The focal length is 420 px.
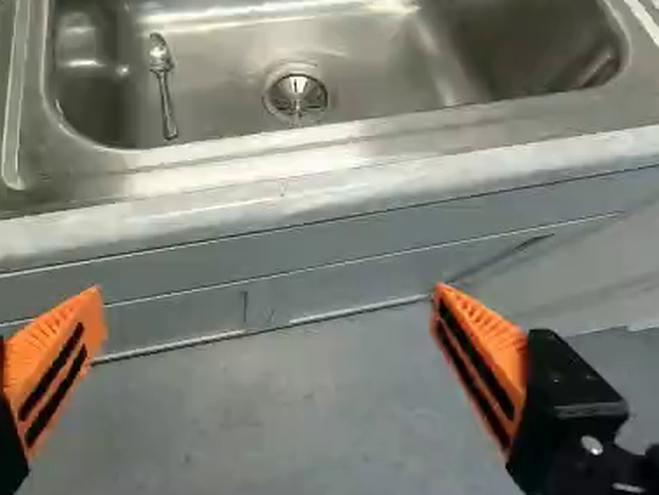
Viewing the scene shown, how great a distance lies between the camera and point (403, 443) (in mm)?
1144

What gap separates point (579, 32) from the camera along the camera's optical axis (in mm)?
472

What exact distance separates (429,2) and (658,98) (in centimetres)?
39.8

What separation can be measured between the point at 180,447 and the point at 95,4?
972mm

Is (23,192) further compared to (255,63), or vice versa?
(255,63)

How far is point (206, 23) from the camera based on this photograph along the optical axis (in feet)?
1.990

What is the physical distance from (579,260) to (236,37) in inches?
26.44

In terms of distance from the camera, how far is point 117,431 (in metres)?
0.998

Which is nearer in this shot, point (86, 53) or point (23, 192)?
point (23, 192)

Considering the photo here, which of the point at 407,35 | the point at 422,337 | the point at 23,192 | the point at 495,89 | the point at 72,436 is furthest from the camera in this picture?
the point at 422,337

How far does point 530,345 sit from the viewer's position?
0.141 m

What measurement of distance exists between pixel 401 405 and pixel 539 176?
91.5 cm

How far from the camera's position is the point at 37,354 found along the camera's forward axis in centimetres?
12.5

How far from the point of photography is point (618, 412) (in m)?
0.120

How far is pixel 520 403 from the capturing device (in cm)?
13.3

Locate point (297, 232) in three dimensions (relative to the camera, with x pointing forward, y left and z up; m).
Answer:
(0.367, 0.029, 0.013)

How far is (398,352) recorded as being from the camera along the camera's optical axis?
121.5 cm

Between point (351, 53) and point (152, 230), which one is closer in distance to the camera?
point (152, 230)

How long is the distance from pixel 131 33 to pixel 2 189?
0.396 meters

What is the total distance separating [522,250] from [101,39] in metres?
0.752

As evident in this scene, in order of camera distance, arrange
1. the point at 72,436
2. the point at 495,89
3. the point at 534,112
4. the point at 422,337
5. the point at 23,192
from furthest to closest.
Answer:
the point at 422,337 > the point at 72,436 > the point at 495,89 > the point at 534,112 > the point at 23,192

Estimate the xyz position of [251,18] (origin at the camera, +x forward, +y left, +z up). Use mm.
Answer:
(626, 123, 368)

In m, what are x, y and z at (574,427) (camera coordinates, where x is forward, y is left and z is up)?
(0.125, -0.062, -0.046)
